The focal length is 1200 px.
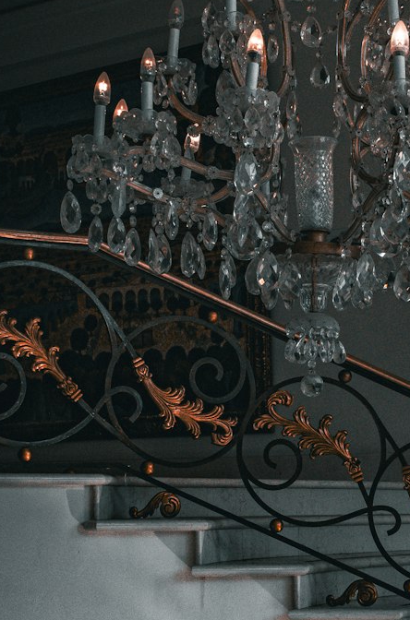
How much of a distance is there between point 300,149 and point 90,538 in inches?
54.7

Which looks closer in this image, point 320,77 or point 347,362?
point 320,77

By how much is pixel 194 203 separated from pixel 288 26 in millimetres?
475

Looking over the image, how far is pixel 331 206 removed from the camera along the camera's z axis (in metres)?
2.64

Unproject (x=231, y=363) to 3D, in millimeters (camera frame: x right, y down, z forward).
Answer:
(135, 274, 6085)

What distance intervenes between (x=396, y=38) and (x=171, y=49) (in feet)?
1.92

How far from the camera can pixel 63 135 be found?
23.0 feet

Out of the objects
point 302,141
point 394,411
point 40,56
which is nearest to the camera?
point 302,141

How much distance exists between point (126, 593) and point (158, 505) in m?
0.26

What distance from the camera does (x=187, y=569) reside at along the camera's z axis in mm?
3502

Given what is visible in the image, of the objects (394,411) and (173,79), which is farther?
(394,411)

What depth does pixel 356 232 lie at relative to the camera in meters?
2.70

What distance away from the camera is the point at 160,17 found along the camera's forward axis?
652 cm

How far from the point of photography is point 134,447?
3.51 metres

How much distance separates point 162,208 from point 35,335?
2.84ft

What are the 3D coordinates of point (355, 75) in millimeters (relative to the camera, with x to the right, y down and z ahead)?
(722, -1124, 5717)

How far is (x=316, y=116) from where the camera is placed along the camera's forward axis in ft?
20.1

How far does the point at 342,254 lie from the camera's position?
267 centimetres

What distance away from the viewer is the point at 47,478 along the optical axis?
132 inches

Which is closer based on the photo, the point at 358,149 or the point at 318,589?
the point at 358,149

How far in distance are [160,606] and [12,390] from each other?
365 centimetres

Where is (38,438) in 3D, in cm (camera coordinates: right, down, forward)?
(-93, 73, 683)

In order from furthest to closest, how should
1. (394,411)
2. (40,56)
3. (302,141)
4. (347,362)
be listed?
(40,56), (394,411), (347,362), (302,141)
